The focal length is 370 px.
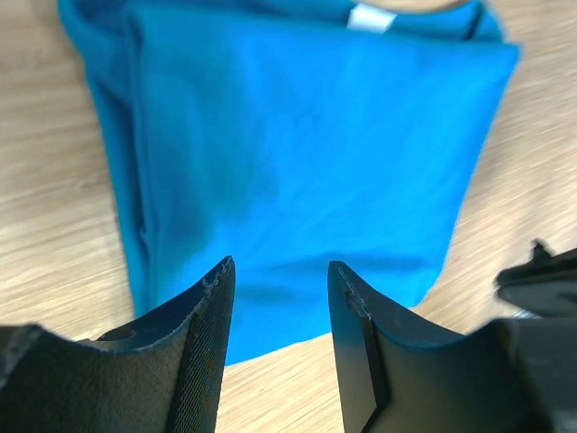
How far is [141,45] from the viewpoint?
0.12m

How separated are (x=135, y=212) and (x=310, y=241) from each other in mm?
92

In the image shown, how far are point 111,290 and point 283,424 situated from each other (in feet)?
0.83

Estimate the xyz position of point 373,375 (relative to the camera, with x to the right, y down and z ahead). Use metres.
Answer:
(0.017, 0.032, 0.072)

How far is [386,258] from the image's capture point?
0.25 m

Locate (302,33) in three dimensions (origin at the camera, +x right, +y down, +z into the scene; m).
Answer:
(0.005, -0.070, 0.139)

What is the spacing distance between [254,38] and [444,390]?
4.82 inches

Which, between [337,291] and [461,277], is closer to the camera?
[337,291]

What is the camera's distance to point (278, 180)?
16.9cm

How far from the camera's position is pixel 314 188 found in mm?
185

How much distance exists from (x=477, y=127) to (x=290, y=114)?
0.15 metres

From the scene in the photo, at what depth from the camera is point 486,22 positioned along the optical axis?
208 millimetres

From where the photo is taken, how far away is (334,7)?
0.531ft

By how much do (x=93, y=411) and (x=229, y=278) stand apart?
8.3 cm

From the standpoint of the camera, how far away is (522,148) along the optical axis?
1.078ft

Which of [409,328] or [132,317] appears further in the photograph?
[132,317]

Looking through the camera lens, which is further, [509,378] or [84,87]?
[84,87]

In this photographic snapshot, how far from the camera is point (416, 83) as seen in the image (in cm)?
18.5

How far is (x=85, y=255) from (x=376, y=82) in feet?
0.51

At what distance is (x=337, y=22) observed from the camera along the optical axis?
6.53 inches

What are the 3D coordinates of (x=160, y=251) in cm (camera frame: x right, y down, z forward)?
(-5.4, 1.5, 15.3)

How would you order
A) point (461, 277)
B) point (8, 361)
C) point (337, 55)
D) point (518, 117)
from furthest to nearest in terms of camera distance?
point (461, 277)
point (518, 117)
point (337, 55)
point (8, 361)

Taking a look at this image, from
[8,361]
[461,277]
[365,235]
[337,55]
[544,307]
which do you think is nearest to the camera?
[8,361]
